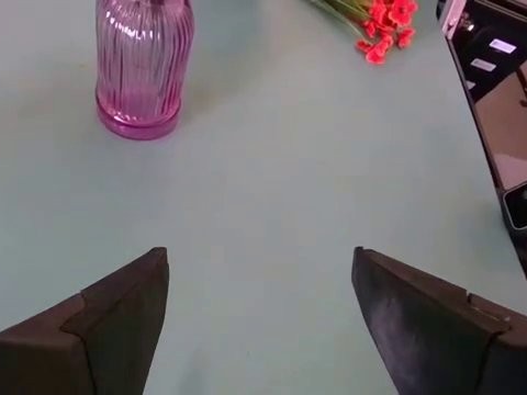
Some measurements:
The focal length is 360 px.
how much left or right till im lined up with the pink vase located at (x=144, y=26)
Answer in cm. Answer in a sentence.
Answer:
The lateral shift required before the jaws line up with the pink vase located at (x=144, y=26) is 6.1 cm to the left.
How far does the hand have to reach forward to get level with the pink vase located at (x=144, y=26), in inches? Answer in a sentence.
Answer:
Counting only the direction the gripper points, the pink vase located at (x=144, y=26) is ahead of the jaw tips by 5.1 in.
